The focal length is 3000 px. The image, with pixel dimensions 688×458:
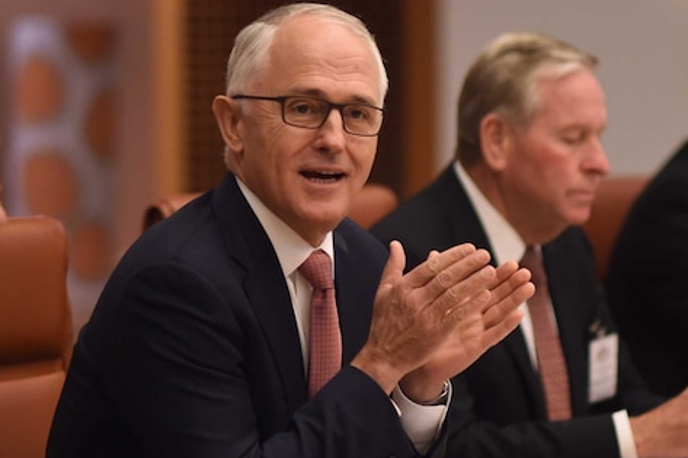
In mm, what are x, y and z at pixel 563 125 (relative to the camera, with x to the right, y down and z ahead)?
(408, -192, 5570)

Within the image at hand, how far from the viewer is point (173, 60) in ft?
47.4

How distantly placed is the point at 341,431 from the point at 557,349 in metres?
1.65

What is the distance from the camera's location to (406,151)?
41.9 ft

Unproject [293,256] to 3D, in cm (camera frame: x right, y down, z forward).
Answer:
(-7, 4, 418)

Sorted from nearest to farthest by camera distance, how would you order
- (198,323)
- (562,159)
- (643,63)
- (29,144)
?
(198,323) < (562,159) < (643,63) < (29,144)

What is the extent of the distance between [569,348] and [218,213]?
141cm

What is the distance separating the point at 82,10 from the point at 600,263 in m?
7.89

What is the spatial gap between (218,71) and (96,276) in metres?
1.25

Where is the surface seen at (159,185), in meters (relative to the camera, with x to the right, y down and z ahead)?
(-0.89, -0.21, 14.55)

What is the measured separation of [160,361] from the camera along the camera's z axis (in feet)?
12.7

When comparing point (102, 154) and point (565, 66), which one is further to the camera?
point (102, 154)

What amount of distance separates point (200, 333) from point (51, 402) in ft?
3.73

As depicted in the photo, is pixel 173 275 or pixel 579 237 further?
pixel 579 237

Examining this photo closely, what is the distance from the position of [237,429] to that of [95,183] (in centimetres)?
1083

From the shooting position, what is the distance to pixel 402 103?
41.9 feet

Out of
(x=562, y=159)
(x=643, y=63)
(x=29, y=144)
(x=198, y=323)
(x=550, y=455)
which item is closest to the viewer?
(x=198, y=323)

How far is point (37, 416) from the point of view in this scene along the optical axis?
4.95 meters

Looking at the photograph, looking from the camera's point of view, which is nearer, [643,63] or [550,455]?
[550,455]

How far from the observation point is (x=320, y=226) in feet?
13.8

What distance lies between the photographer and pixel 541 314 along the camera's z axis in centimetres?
544

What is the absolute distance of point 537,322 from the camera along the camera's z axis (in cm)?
542

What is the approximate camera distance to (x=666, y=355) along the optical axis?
6333mm
